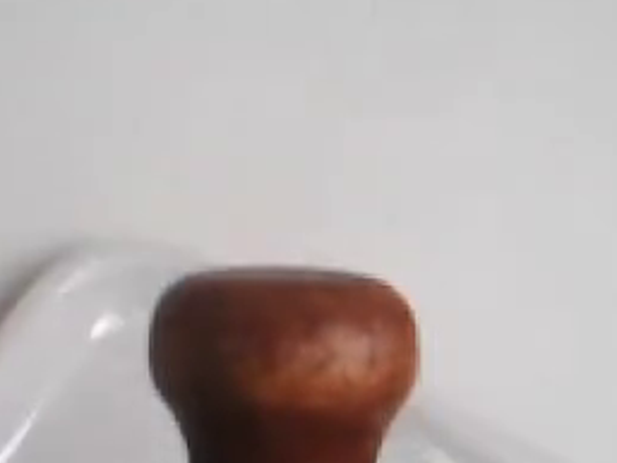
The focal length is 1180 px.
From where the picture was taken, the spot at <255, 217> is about 299 mm away.
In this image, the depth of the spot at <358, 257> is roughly 303 mm.
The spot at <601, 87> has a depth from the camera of 358 mm.
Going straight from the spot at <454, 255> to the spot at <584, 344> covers 41 mm.
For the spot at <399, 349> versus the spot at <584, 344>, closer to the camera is the spot at <399, 349>.
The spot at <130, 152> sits 298 mm from the camera.
